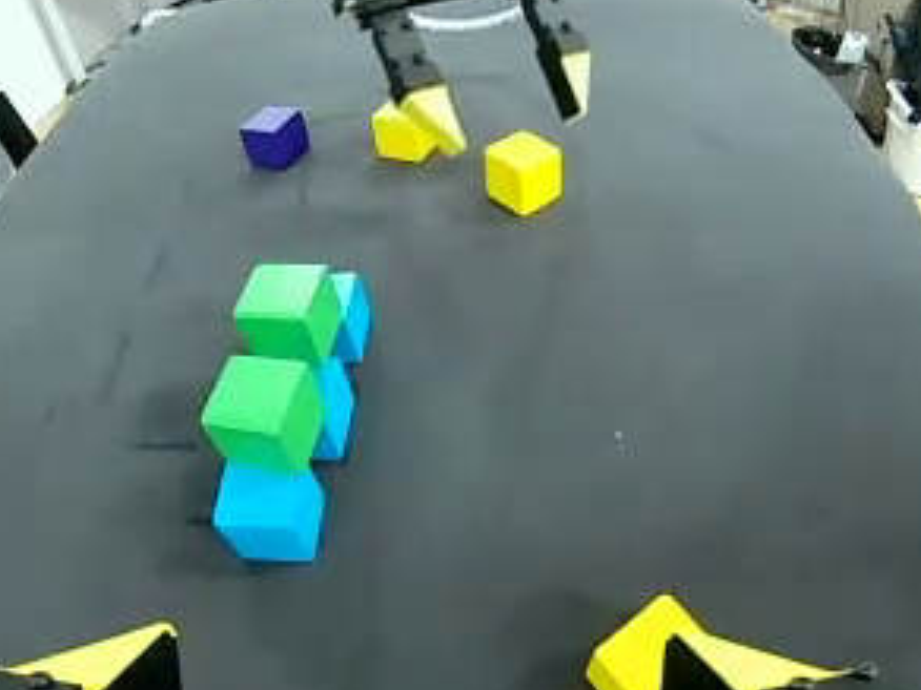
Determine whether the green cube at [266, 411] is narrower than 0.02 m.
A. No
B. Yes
A. No
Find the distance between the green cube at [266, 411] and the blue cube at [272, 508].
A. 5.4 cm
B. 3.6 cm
B. 3.6 cm
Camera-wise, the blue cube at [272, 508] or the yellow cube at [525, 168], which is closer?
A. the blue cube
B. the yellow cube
A. the blue cube
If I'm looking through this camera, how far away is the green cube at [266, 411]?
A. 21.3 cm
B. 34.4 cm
A. 21.3 cm
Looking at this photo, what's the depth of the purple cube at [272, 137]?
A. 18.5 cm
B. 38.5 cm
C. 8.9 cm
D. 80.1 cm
B. 38.5 cm
